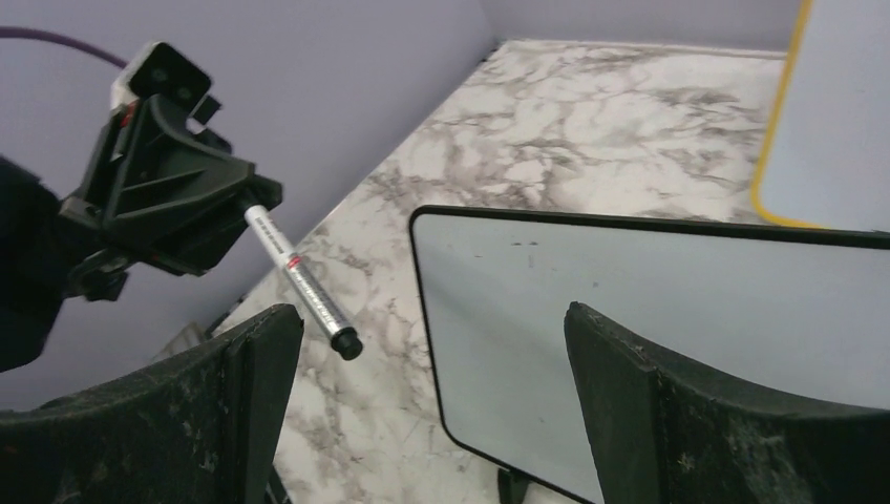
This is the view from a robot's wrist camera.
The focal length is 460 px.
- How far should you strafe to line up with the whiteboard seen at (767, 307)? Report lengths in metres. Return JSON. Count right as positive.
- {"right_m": 0.149}
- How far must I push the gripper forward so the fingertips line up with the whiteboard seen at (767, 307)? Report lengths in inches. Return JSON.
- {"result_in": 1.2}
